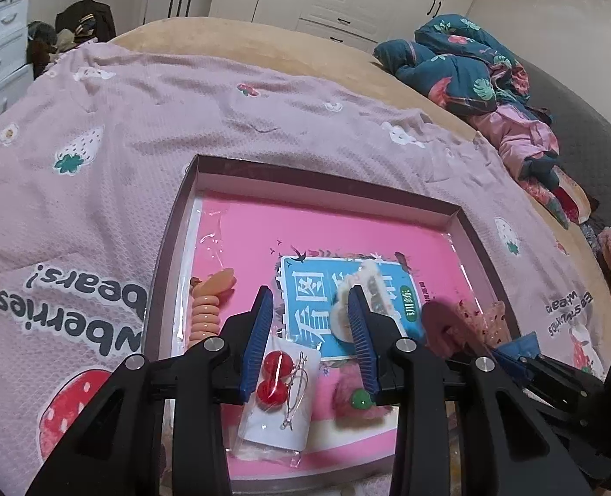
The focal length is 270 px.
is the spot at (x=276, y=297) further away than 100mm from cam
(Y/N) Y
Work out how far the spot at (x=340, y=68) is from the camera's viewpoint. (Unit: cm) ~73.1cm
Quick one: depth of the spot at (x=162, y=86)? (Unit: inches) ~12.0in
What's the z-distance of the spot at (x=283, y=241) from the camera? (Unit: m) ~0.222m
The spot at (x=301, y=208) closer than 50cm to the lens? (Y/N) Y
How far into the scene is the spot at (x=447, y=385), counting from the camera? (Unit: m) ~0.067m
